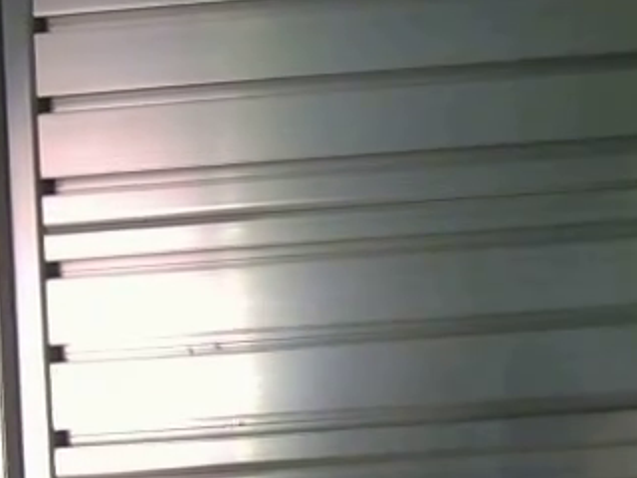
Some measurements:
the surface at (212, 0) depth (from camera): 0.389 m.
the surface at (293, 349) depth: 0.364 m.
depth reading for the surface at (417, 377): 0.360 m.
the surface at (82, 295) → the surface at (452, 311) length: 0.174 m.
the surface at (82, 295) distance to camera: 0.372 m.
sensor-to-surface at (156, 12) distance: 0.389 m.
